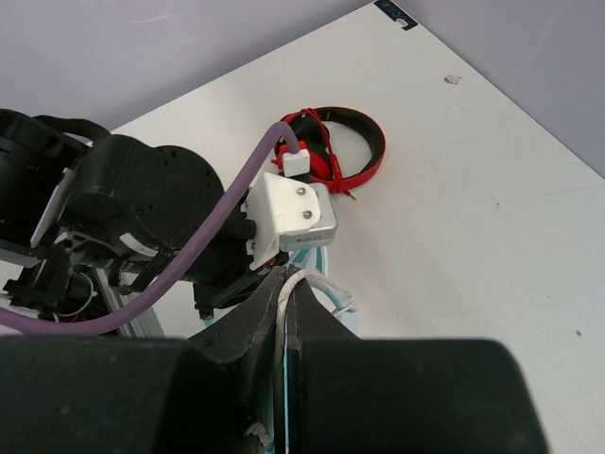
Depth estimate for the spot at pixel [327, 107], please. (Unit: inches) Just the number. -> 24.5
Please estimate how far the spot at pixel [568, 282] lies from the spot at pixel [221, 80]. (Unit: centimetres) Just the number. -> 68.1
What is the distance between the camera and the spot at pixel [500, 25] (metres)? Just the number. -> 0.604
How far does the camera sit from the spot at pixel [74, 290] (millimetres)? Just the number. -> 506
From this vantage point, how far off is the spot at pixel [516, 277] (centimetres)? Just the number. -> 52.8
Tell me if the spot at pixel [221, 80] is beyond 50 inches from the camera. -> nope
